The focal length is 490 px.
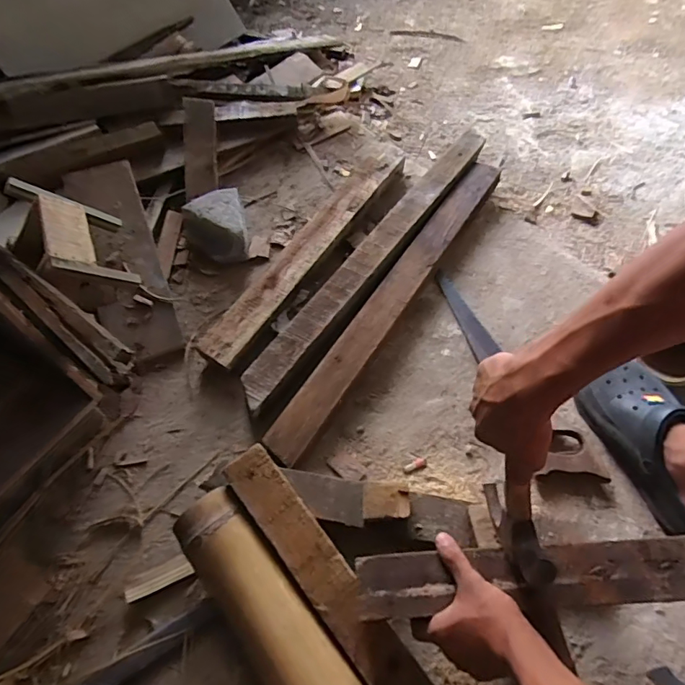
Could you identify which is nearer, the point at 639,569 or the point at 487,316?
the point at 639,569

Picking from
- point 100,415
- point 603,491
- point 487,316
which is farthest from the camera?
point 487,316

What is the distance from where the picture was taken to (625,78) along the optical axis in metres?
1.285

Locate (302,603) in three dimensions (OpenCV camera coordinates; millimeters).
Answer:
(-46, 298, 558)

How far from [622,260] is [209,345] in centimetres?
77.6

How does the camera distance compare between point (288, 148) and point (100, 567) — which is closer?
point (100, 567)

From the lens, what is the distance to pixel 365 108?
1184 mm

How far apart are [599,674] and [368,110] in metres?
1.152

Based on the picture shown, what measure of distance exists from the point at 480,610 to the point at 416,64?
51.54 inches

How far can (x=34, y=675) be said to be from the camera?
1.892 ft

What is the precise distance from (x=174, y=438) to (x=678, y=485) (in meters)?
0.687

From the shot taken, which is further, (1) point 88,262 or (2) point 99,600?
(1) point 88,262

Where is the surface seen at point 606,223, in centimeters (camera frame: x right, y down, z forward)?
(53.5, -24.1, 99.1)

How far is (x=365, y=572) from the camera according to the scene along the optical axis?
0.529 metres

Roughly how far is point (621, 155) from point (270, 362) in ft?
3.124

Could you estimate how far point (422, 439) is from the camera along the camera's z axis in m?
0.725

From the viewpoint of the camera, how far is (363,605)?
20.17 inches

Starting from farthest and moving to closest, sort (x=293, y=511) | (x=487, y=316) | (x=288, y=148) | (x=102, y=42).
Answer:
(x=102, y=42)
(x=288, y=148)
(x=487, y=316)
(x=293, y=511)

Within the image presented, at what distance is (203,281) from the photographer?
894 millimetres

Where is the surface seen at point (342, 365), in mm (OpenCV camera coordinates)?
(1, 35, 747)

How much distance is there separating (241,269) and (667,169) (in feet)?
3.170

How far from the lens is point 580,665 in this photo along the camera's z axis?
1.873 feet

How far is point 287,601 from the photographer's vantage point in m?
0.557
